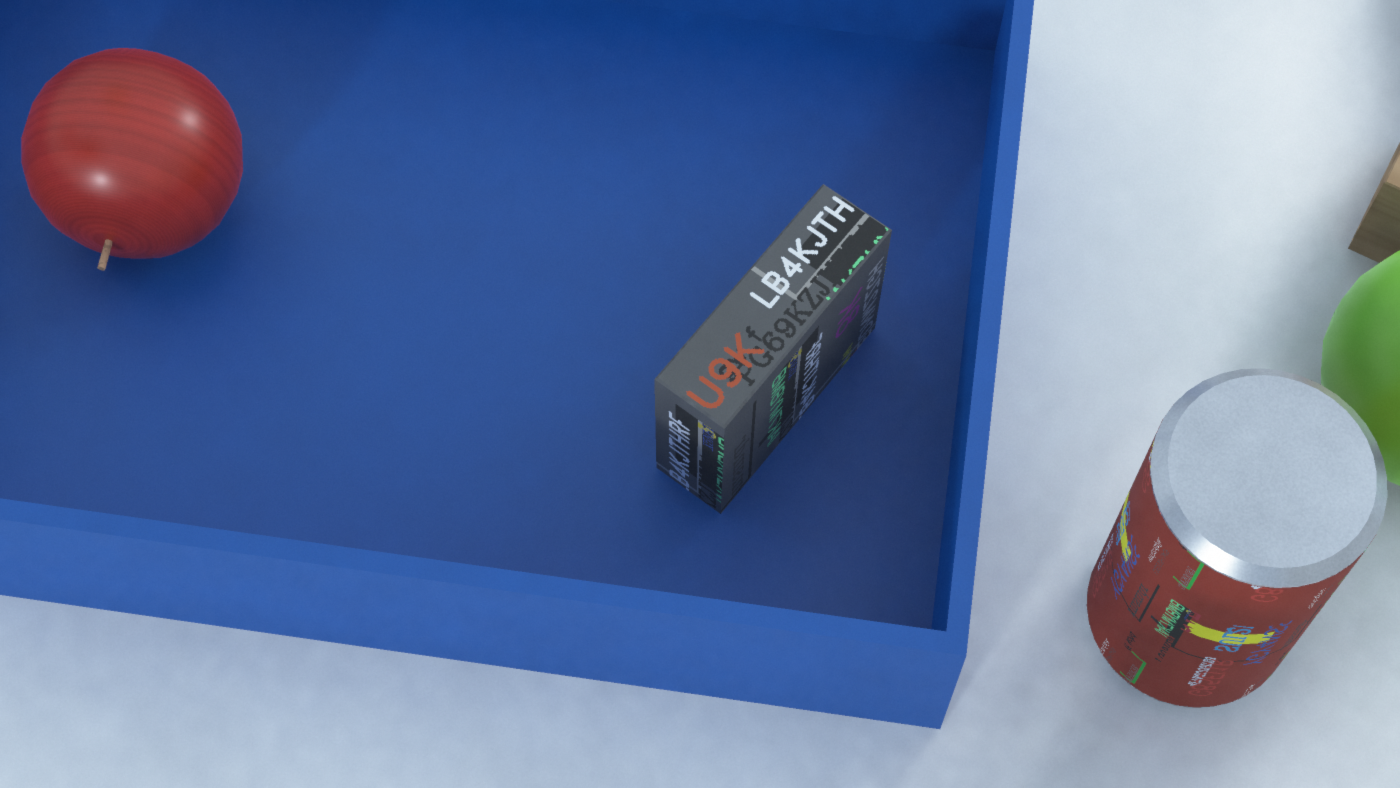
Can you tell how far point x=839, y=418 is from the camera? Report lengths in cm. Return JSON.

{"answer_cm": 79.0}

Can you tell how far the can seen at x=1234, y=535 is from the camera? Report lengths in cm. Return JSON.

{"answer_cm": 64.7}

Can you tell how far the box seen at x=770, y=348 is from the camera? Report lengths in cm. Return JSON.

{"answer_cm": 72.1}

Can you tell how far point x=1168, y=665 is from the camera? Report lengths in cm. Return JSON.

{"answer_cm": 72.0}

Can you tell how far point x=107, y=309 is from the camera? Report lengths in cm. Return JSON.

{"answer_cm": 80.5}

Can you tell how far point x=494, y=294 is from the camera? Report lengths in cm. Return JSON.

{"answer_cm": 80.8}

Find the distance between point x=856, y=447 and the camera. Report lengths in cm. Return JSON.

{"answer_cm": 78.6}

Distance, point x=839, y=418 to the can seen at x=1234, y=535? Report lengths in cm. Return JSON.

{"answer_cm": 17.8}

